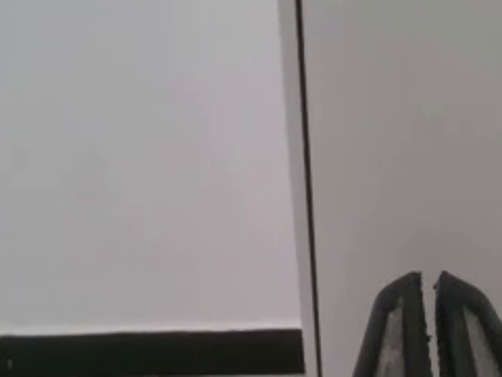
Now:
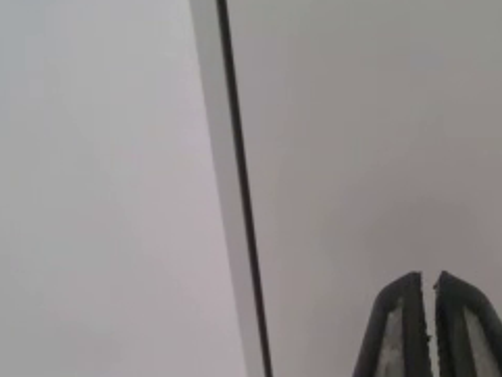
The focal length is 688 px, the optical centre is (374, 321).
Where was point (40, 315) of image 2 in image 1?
[111, 234]
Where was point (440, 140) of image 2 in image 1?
[458, 37]
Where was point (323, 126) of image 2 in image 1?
[376, 22]
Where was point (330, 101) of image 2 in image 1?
[381, 2]
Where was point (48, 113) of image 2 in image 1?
[133, 53]
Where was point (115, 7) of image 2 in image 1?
out of view
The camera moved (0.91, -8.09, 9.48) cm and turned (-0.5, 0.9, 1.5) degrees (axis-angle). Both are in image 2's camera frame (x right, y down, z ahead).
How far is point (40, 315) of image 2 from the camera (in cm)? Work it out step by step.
In image 1: (111, 234)
Lens distortion: small
With the camera's turn undone = (111, 234) rotated by (0.5, -0.9, -1.5) degrees = (96, 234)
Disparity in y = 234 - 315 = -81 px
Pixels from centre = 234 - 321 = -87 px
Depth = (focal length * move down - pixels from centre * move ahead) / disparity = (688 * (-8.09) - (-87) * 9.48) / (-81) = (-5565.92 - (-824.76)) / (-81) = -4741.16 / (-81) = 58.5 cm
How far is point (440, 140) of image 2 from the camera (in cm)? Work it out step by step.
In image 1: (458, 37)
Lens distortion: small
With the camera's turn undone = (458, 37) rotated by (0.5, -0.9, -1.5) degrees = (440, 28)
Disparity in y = 28 - 140 = -112 px
Pixels from centre = 28 - 321 = -293 px
Depth = (focal length * move down - pixels from centre * move ahead) / disparity = (688 * (-8.09) - (-293) * 9.48) / (-112) = (-5565.92 - (-2777.64)) / (-112) = -2788.28 / (-112) = 24.9 cm
